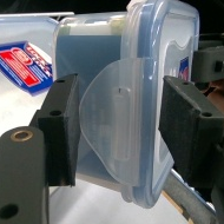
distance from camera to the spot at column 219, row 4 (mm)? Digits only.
1035
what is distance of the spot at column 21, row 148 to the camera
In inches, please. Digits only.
2.7
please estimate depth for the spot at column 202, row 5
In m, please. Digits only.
1.049
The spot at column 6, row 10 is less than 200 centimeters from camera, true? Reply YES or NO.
YES
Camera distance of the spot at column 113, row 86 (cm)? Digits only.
12.1
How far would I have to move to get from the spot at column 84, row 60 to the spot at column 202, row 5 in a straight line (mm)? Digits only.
1076
